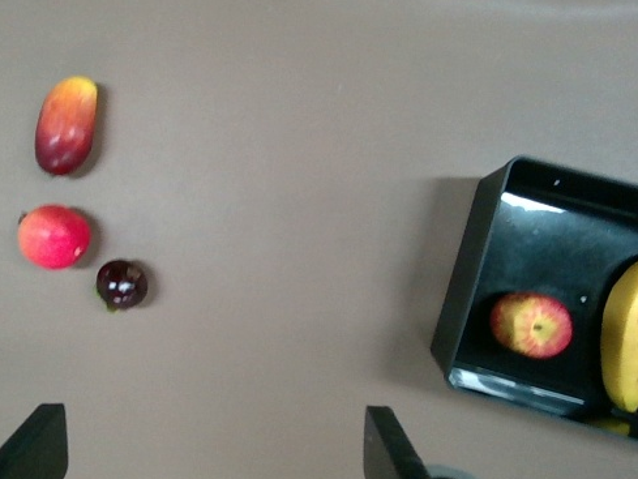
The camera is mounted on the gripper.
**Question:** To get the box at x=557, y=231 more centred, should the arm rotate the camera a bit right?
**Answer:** Yes

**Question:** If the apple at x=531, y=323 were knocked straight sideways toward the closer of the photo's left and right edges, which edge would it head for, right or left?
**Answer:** Right

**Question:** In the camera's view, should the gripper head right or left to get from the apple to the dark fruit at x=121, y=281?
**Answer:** Left

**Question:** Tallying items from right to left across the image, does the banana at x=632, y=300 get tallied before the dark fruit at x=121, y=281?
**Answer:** Yes

